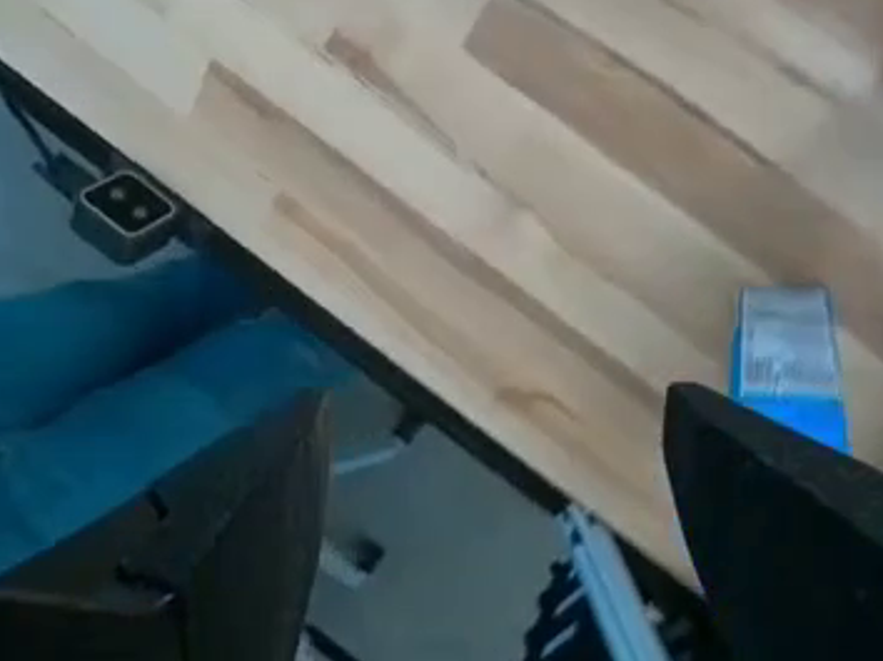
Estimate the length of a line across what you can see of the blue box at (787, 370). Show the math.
True size ≈ 4.1 cm
Opposite edges: (732, 370), (839, 370)
Apparent size = 839 − 732 = 107 px
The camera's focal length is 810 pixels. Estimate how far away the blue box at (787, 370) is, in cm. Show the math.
Distance = focal length × true size ÷ apparent size = 810 × 4.1 ÷ 107 = 31.0 cm
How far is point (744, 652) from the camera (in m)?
0.085
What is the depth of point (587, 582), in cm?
47.6
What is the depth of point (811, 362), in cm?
32.5
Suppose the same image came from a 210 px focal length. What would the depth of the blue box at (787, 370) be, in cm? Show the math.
Distance = focal length × true size ÷ apparent size = 210 × 4.1 ÷ 107 = 8.0 cm
